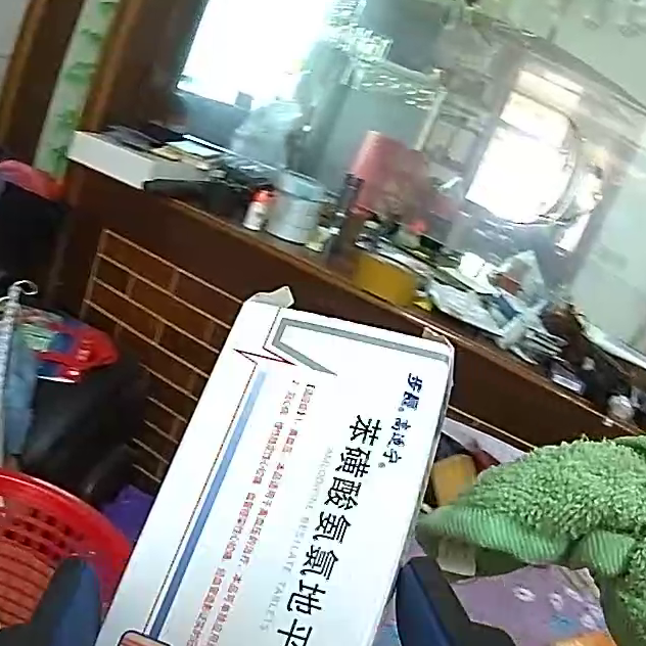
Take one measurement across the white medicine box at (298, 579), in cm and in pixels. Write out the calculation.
Real size ≈ 5.0 cm
Endpoints: (145, 524), (384, 611)
Apparent size = √((384 - 145)² + (611 - 524)²) = 254 px
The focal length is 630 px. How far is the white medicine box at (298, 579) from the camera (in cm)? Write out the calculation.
Distance from the camera = focal length × real size / apparent size = 630 × 5.0 / 254 = 12.4 cm
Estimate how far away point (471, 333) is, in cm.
96.7
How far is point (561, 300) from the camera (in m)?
1.035
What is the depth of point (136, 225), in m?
1.132
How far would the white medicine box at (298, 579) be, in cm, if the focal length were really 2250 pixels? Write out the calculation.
Distance from the camera = focal length × real size / apparent size = 2250 × 5.0 / 254 = 44.3 cm
